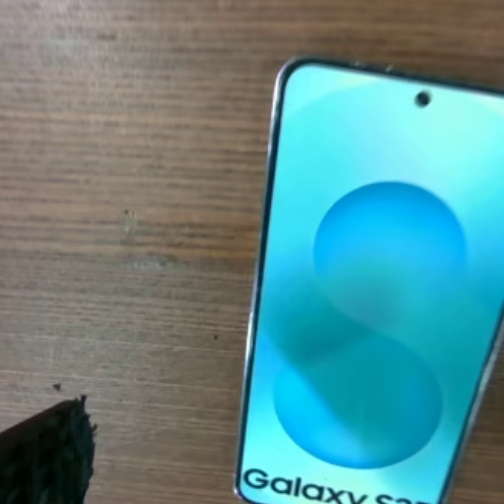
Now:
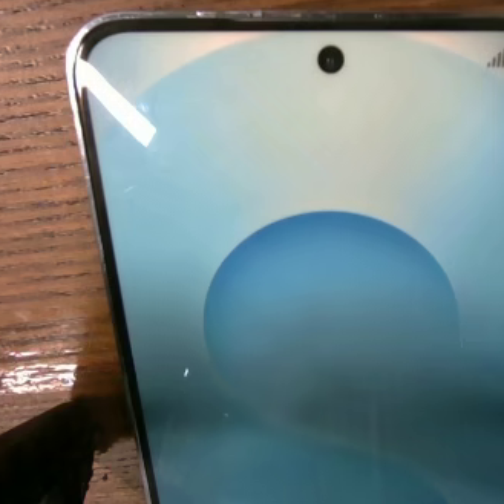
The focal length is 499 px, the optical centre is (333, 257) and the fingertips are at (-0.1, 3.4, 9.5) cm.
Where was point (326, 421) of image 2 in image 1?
[371, 314]
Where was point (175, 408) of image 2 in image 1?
[282, 293]
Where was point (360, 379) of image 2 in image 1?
[399, 289]
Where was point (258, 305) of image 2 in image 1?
[349, 233]
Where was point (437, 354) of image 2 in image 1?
[449, 280]
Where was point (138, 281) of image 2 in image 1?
[282, 207]
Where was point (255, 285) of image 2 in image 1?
[350, 220]
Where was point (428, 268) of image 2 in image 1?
[453, 225]
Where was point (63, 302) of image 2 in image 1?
[223, 214]
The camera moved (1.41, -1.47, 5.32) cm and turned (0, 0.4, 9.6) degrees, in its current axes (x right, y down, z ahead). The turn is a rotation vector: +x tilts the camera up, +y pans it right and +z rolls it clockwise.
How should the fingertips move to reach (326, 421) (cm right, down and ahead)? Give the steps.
Match in image 1: (371, 314)
Lens distortion: small
With the camera's turn undone = (371, 314) rotated by (0, -0.4, -9.6) degrees = (376, 307)
Parallax in y = 307 − 421 = -114 px
Pixels from centre = 307 − 257 = 50 px
Depth = (focal length × move down − pixels from centre × move ahead) ÷ parallax = (499 × (-1.47) − 50 × 5.32) ÷ (-114) = (-733.53 − 266) ÷ (-114) = -999.53 ÷ (-114) = 8.8 cm
Right of the camera = (x − centre x) × depth ÷ focal length = (326 − 333) × 8.8 ÷ 499 = -0.1 cm
Down from the camera = (y − centre y) × depth ÷ focal length = (421 − 257) × 8.8 ÷ 499 = 2.9 cm
From the fingertips = (right, down, depth) − fingertips = (-0.1, 2.9, 8.8) − (-0.1, 3.4, 9.5) = (0.0, -0.5, -0.7) cm
Would the fingertips close on that exact spot? yes
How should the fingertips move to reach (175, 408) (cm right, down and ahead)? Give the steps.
Match in image 1: (282, 293)
Lens distortion: small
With the camera's turn undone = (282, 293) rotated by (0, -0.4, -9.6) degrees = (285, 301)
Parallax in x = 285 − 175 = 110 px
Pixels from centre = 285 − 333 = -48 px
Depth = (focal length × move right − pixels from centre × move ahead) ÷ parallax = (499 × 1.41 − (-48) × 5.32) ÷ 110 = (703.59 − (-255.36)) ÷ 110 = 958.95 ÷ 110 = 8.7 cm
Right of the camera = (x − centre x) × depth ÷ focal length = (175 − 333) × 8.7 ÷ 499 = -2.8 cm
Down from the camera = (y − centre y) × depth ÷ focal length = (408 − 257) × 8.7 ÷ 499 = 2.6 cm
From the fingertips = (right, down, depth) − fingertips = (-2.8, 2.6, 8.7) − (-0.1, 3.4, 9.5) = (-2.7, -0.8, -0.8) cm
Would the fingertips close on that exact spot? maybe
